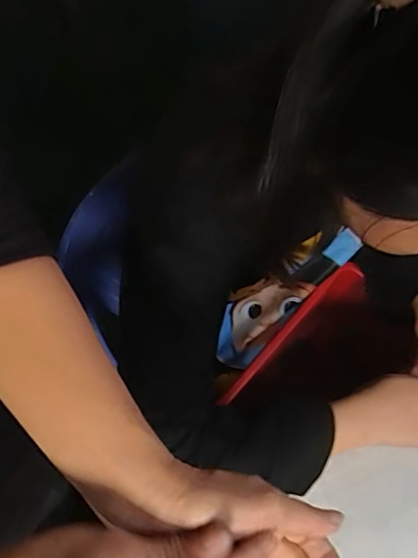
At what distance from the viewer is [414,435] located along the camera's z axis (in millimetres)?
498

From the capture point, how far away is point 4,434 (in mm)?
317

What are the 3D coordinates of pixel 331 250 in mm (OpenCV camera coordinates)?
(151, -29, 676)

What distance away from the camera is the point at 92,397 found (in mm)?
261

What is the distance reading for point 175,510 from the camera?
238 millimetres

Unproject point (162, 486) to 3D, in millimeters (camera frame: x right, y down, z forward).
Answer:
(-23, 101, 243)

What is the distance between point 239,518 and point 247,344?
0.44 m

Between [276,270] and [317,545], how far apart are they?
0.33m

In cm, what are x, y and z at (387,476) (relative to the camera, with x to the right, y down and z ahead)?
(17.4, 19.7, 50.4)

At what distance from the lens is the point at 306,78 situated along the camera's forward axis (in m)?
0.41

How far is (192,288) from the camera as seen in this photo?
42.9 cm

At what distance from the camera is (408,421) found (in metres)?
0.50

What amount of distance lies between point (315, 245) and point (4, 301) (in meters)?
0.40

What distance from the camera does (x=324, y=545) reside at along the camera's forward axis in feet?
0.97

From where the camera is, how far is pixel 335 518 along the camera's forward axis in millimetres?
278

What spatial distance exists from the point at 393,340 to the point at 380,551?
0.42 metres
